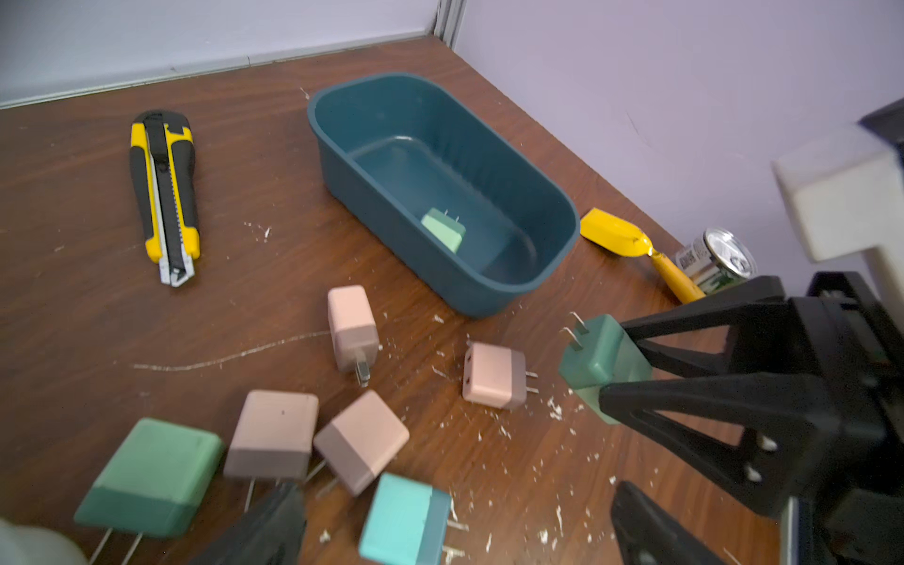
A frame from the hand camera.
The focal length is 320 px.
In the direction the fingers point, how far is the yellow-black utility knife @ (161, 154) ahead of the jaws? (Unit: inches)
It's 8.4 inches.
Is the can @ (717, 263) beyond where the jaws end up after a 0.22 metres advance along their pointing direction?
yes
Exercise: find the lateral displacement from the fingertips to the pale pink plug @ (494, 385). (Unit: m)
Something like 0.032 metres right.
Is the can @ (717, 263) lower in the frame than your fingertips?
No.
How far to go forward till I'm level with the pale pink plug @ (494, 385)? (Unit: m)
Around 0.127 metres forward.
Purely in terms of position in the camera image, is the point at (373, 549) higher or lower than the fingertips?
In the camera image, the point at (373, 549) appears lower than the fingertips.
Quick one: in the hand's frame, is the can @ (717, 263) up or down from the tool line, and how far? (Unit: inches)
It's 1.5 inches down in the gripper's frame.
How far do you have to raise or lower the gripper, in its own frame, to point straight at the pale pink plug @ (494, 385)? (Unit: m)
You'd move 0.069 metres down.
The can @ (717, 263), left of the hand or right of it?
Looks like right.
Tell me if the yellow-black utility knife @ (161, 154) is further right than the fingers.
no
